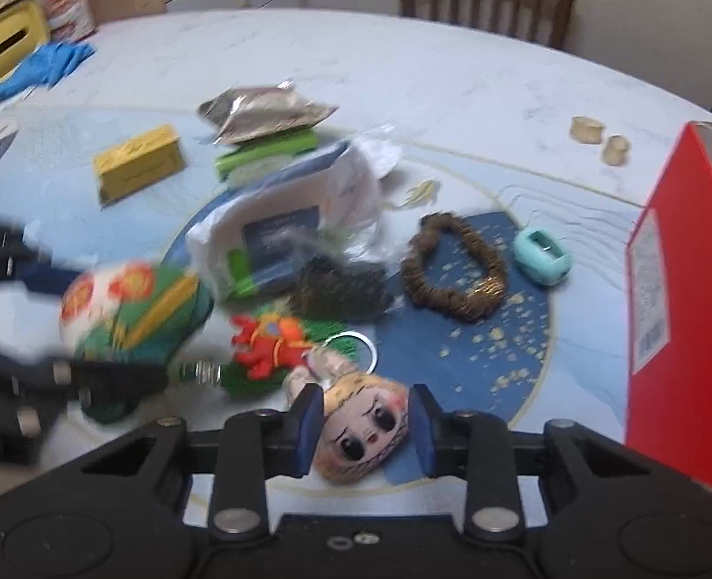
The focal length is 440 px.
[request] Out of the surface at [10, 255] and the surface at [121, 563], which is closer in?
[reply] The surface at [121, 563]
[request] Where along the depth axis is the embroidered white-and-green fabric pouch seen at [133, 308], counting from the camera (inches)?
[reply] ~6.4 inches
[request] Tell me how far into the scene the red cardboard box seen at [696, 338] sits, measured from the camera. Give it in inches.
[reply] ~5.8 inches
